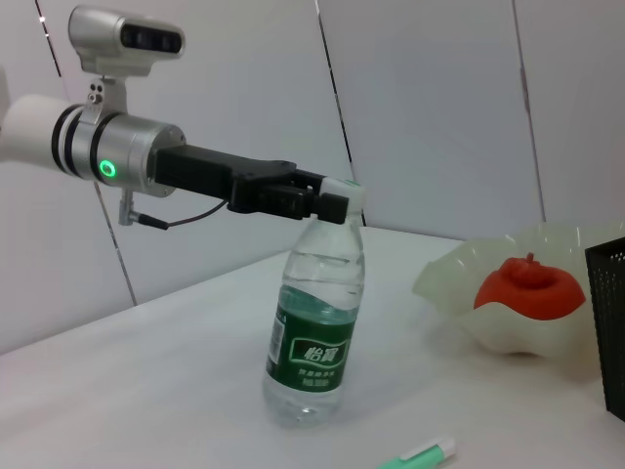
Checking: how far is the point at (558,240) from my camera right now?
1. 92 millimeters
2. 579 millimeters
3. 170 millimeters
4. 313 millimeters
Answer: 2
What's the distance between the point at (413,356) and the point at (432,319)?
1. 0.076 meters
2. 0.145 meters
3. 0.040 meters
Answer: 1
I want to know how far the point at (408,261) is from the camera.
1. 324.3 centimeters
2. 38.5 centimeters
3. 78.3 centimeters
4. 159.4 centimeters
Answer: 3
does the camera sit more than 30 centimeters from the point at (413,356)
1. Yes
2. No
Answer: 1
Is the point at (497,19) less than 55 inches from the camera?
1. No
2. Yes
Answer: 2
